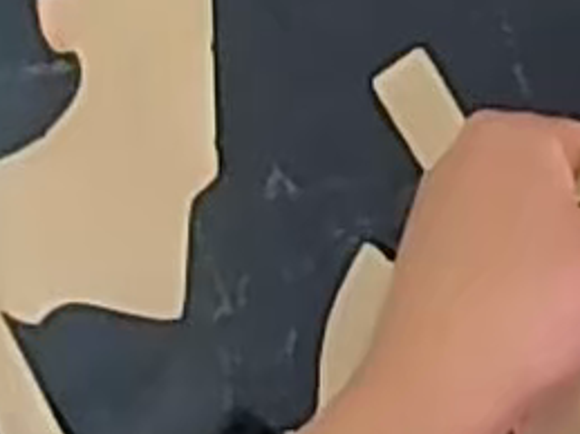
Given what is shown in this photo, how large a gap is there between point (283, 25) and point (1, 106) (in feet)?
0.313

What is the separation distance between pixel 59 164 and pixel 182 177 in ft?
0.134

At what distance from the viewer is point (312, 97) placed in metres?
0.474

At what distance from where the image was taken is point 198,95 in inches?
19.06

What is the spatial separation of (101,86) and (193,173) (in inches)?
1.62

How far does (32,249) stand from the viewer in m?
0.497

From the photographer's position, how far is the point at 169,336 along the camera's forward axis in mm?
488

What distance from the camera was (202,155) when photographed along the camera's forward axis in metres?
0.484

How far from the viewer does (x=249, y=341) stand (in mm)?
482

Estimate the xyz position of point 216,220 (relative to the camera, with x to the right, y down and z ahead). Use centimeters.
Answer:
(-2.3, 0.1, 48.4)

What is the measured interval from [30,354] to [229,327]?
0.211 ft

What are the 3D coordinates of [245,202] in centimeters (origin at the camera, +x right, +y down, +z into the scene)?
(-1.4, -0.5, 48.2)

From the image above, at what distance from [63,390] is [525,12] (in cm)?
18.8

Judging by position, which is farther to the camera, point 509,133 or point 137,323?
point 137,323

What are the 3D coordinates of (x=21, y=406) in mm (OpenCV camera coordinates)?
(-84, 60, 494)

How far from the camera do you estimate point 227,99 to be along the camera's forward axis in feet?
1.583

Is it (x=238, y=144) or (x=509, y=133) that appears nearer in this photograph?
(x=509, y=133)

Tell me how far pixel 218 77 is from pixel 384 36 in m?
0.055

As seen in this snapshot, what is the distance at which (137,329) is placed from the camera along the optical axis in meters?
0.490

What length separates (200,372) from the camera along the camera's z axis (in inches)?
19.10
